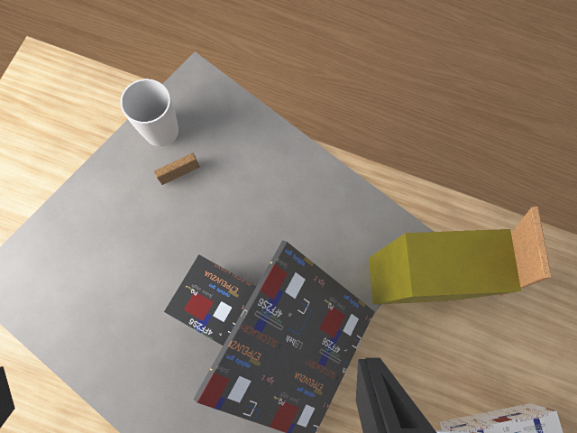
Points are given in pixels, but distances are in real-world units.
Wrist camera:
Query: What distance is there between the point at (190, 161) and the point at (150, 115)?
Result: 9.1 cm
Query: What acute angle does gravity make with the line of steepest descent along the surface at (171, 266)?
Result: 90°
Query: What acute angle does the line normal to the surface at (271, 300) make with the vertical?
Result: 45°
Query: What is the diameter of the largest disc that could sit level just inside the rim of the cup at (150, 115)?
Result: 5.0 cm
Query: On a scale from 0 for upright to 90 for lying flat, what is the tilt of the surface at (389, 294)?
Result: 0°
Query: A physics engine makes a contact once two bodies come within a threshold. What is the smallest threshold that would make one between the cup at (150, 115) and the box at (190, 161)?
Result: 3.3 cm
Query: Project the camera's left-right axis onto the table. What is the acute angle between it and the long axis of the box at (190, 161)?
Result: 29°
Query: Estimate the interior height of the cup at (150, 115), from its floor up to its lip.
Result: 7.1 cm
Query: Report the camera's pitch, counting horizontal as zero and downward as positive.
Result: 76°
